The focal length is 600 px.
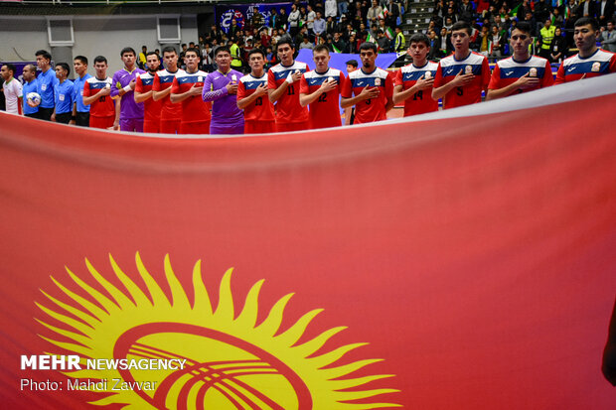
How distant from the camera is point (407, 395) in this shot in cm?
215

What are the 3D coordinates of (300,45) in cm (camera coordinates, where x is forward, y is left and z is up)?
(2270, 28, 601)

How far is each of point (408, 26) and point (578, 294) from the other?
22.5 meters

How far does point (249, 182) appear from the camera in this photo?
2.12 m

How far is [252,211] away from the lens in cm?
213

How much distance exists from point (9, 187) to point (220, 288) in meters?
0.96

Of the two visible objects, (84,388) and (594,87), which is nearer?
(594,87)

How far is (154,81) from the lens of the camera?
791 centimetres

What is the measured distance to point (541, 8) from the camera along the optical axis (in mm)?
17609

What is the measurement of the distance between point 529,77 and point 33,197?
455 centimetres

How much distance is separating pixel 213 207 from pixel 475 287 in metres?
0.95

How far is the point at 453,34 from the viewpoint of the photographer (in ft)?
19.1

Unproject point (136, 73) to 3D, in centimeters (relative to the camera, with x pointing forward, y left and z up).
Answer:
(882, 250, 192)

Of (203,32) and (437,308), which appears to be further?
(203,32)

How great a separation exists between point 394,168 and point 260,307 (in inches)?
27.1

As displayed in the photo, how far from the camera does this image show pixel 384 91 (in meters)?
6.50

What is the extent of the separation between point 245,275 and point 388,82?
15.6ft

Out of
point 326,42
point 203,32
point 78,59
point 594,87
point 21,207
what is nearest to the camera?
point 594,87

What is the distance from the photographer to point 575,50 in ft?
51.5

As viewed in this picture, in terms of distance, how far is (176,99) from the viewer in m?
7.54

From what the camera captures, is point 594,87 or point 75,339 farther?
point 75,339

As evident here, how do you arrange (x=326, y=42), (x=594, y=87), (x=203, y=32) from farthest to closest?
(x=203, y=32) > (x=326, y=42) > (x=594, y=87)

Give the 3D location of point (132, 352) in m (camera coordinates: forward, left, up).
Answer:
(2.31, 0.67, -0.57)
